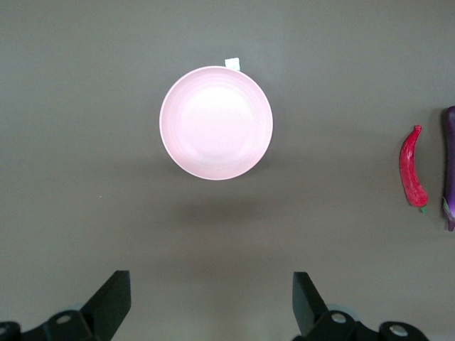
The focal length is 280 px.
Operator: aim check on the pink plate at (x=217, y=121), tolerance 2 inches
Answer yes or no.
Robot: no
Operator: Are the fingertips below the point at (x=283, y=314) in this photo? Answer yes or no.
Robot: No.
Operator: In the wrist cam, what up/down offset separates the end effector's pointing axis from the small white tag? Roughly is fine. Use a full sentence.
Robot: Looking through the wrist camera, the vertical separation between the gripper's forward line and the small white tag is 9 inches up.
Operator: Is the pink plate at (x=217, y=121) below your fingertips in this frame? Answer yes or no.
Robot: No.
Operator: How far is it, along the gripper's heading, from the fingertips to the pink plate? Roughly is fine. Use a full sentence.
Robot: The remaining forward travel before the fingers are even with the pink plate is 14 inches.
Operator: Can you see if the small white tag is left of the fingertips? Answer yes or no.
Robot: no
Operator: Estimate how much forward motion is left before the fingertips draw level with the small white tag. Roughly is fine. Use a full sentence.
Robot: Along the tool axis, the small white tag sits beyond the tool tip by 13 inches.
